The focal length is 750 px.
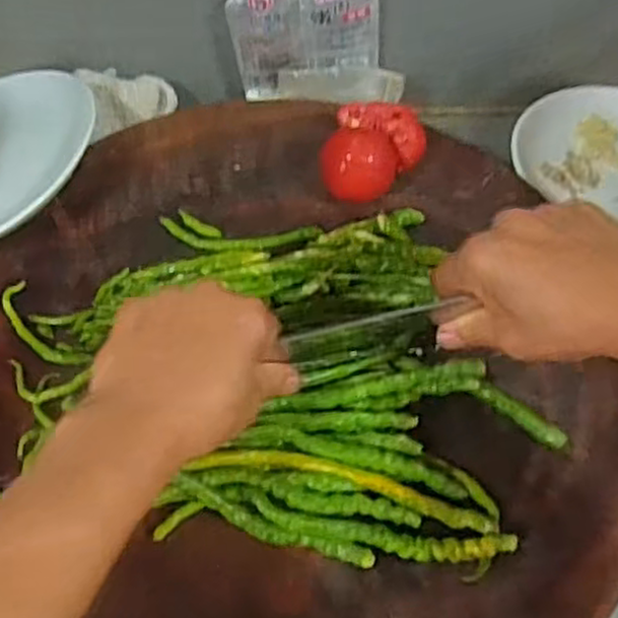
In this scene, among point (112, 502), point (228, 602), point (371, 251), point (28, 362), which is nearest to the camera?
point (112, 502)

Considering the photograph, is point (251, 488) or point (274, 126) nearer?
point (251, 488)

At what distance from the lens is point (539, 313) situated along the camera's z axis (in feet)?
1.160

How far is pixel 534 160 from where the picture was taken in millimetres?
588

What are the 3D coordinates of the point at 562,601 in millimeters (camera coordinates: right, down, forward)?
(136, 157, 417)

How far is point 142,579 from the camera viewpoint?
1.307ft

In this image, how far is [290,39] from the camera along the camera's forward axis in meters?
0.529

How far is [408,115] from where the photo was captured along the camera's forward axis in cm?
52.6

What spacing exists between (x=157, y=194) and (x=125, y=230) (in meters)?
0.036

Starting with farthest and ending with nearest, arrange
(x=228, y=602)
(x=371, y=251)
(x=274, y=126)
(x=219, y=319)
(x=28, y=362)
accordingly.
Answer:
(x=274, y=126)
(x=371, y=251)
(x=28, y=362)
(x=228, y=602)
(x=219, y=319)

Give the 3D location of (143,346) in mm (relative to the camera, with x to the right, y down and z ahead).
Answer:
(-75, 17, 333)

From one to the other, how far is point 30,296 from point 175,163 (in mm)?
140

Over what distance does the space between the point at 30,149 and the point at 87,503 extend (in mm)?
319

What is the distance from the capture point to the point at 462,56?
0.603 m

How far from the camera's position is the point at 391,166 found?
1.675 ft

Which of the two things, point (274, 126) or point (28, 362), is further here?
point (274, 126)

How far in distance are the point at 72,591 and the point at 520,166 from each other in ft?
1.418

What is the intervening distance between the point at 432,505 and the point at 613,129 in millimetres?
354

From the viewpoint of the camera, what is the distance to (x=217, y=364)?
13.23 inches

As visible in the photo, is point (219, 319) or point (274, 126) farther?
point (274, 126)

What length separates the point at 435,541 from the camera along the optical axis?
1.356 feet

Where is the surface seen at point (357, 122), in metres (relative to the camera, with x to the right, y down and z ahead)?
(0.034, -0.133, 0.536)

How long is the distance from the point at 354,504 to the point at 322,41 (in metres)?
0.321
